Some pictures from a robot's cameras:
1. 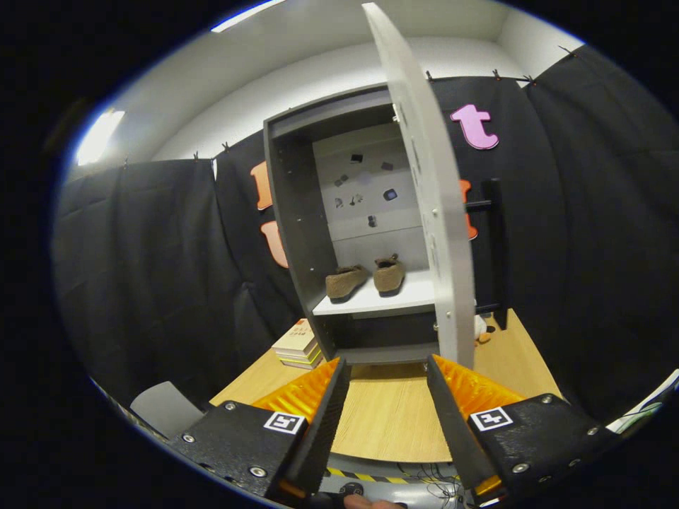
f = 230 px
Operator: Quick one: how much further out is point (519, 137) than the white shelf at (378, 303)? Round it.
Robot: Roughly 9 cm
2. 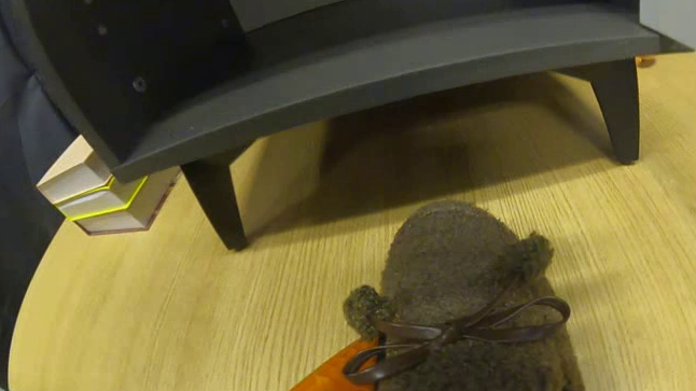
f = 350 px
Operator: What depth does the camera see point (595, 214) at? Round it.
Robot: Roughly 18 cm
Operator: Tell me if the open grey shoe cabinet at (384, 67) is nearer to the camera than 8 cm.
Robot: No
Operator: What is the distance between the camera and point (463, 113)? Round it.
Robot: Roughly 30 cm
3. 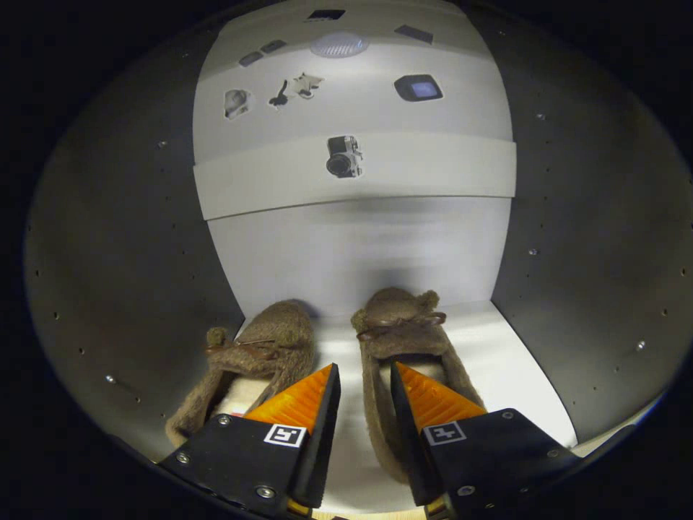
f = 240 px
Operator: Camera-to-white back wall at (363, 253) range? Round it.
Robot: Roughly 24 cm
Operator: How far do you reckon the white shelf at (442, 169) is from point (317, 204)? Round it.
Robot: Roughly 13 cm
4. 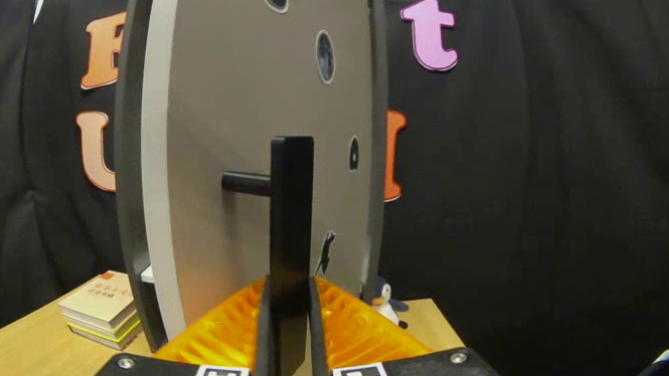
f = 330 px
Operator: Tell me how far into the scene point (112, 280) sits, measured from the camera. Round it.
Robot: Roughly 67 cm
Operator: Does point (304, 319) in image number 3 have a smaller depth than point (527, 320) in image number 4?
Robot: Yes
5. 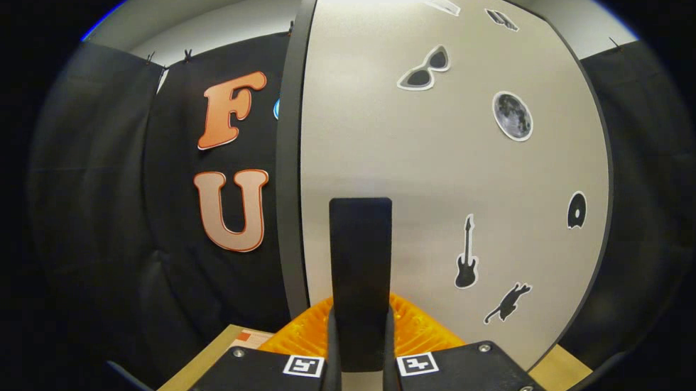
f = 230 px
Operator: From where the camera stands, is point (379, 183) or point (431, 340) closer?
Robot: Point (431, 340)
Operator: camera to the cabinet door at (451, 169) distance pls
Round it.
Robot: Roughly 14 cm
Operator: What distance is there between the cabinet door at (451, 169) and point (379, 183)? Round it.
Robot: Roughly 5 cm
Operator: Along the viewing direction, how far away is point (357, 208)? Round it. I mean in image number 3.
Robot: Roughly 22 cm
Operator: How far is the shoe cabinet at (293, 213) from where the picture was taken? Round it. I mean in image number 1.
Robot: Roughly 60 cm
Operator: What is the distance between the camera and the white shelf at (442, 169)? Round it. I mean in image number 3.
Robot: Roughly 20 cm
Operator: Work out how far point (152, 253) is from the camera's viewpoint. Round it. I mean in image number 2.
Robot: Roughly 32 cm
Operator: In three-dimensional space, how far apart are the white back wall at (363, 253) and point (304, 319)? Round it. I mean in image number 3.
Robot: Roughly 10 cm
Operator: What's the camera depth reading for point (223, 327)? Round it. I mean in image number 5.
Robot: Roughly 67 cm
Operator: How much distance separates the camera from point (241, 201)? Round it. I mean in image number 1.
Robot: Roughly 119 cm
